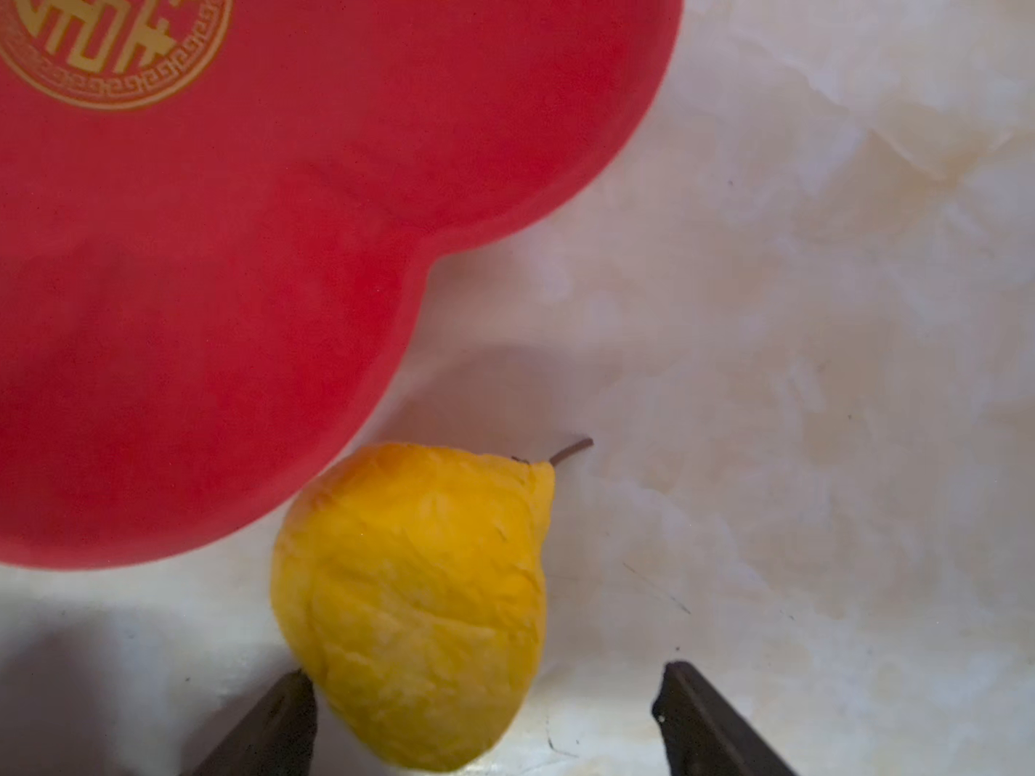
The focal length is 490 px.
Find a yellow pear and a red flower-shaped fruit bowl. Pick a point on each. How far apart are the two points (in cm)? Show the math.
Yellow pear: pixel (407, 591), depth: about 7.7 cm
Red flower-shaped fruit bowl: pixel (140, 207), depth: about 11.8 cm
Gap across the image: about 10.2 cm
Depth gap = 11.8 - 7.7 = 4.1 cm
Total distance = sqrt(gap across the image^2 + depth gap^2) = sqrt(10.2^2 + 4.1^2) = 11.0 cm
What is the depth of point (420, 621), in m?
0.077
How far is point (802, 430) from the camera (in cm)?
13.5
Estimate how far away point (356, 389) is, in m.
0.075
